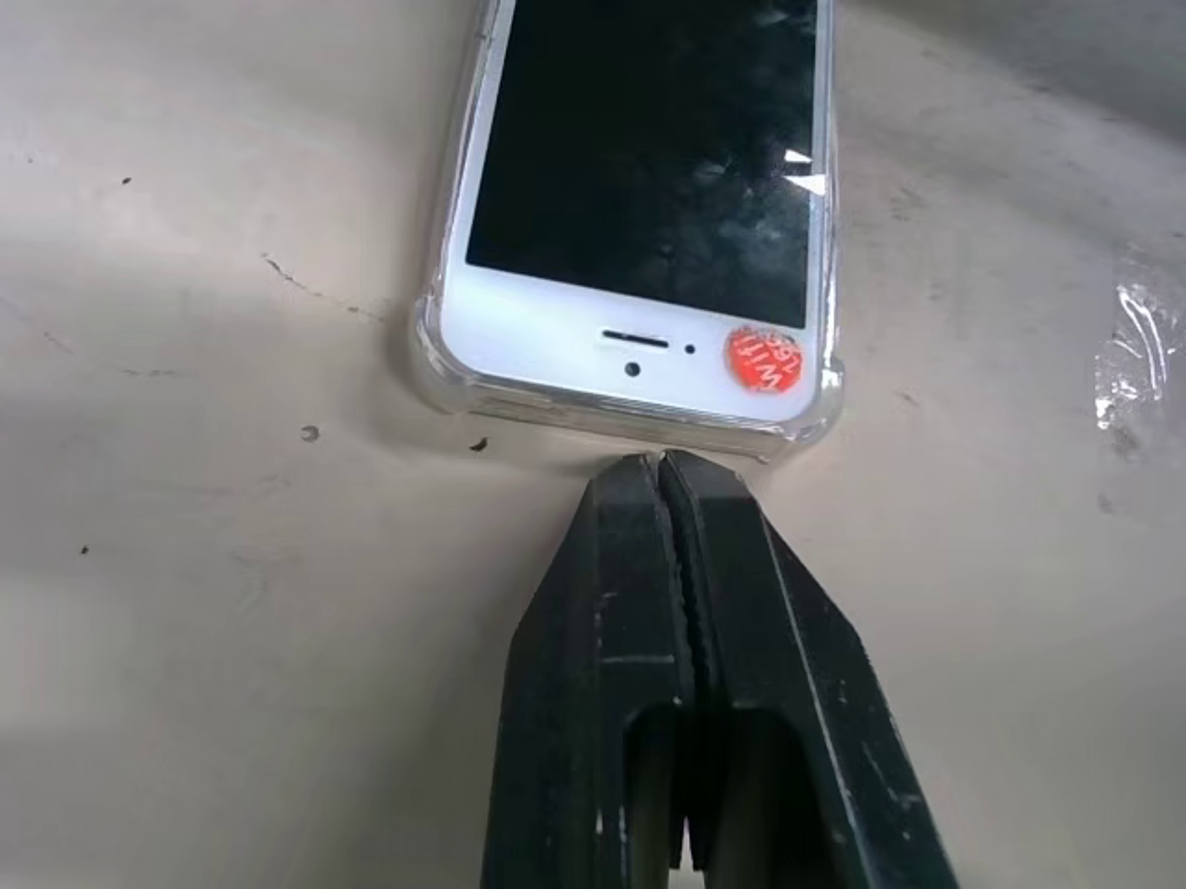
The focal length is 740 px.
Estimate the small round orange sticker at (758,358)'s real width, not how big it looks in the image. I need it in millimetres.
12 mm
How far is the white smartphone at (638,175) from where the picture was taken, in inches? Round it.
4 in
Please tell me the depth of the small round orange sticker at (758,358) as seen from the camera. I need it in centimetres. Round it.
10 cm
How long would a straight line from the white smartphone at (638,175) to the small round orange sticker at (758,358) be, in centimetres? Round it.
3 cm
